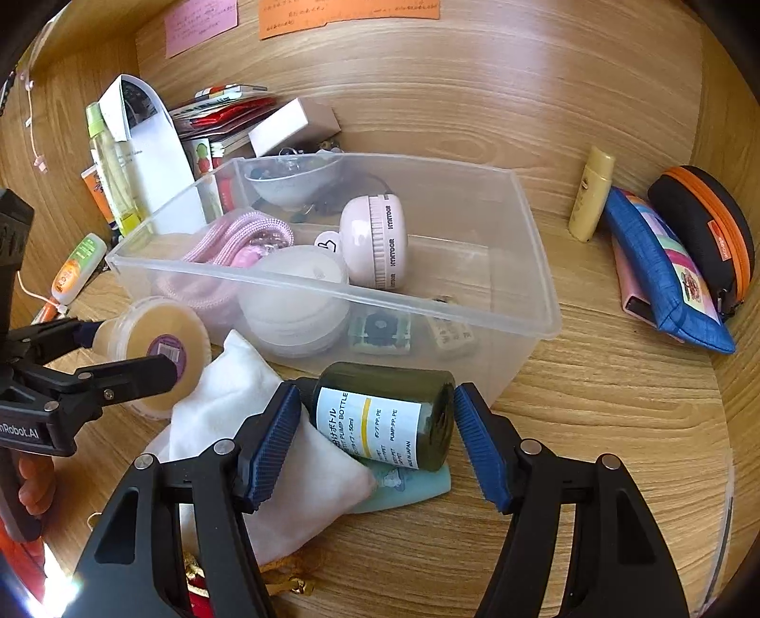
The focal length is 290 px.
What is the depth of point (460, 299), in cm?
19.8
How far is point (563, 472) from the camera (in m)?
0.062
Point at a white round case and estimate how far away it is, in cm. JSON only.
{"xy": [295, 299], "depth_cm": 11.1}
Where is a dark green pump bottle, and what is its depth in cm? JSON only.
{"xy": [380, 413], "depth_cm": 9.7}
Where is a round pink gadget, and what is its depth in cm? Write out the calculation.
Position in the image: (375, 242)
Opposite edges: (339, 241), (407, 241)
Apparent span = 407 − 339 = 68 px
Physical span ≈ 3.9 cm
Distance = focal length × physical span ÷ apparent span = 290 × 3.9 ÷ 68 = 16.6 cm
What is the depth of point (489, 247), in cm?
23.5
